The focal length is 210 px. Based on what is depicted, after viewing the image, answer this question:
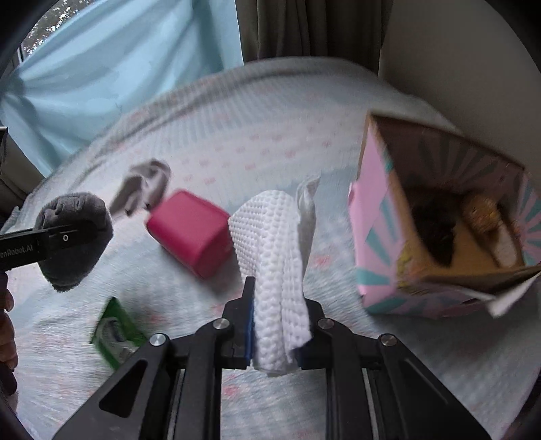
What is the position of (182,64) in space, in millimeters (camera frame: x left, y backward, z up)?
(361, -599, 684)

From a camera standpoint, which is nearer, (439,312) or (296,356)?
(296,356)

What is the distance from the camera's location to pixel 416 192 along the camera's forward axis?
0.224 meters

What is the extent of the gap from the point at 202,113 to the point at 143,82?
1.758ft

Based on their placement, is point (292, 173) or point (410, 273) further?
point (292, 173)

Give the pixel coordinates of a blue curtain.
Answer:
(118, 78)

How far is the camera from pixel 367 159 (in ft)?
0.592

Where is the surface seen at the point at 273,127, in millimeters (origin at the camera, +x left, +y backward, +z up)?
(-7, -350, 187)

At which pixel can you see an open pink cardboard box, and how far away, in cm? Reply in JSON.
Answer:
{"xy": [375, 220], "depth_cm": 15.7}

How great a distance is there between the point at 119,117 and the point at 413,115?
845 mm

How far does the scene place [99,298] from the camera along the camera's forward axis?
0.206 metres

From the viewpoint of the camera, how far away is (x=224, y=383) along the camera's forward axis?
0.152 metres

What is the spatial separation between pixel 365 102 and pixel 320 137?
224mm

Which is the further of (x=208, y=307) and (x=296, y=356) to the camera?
(x=208, y=307)

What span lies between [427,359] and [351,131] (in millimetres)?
368

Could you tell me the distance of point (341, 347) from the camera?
63mm

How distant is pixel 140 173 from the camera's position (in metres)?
0.287

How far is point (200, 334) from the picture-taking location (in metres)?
0.069

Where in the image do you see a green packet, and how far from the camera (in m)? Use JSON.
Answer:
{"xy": [115, 332], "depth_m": 0.151}

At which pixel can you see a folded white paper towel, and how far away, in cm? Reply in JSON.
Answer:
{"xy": [274, 257], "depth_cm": 10.2}

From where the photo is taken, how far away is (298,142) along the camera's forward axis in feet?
1.052
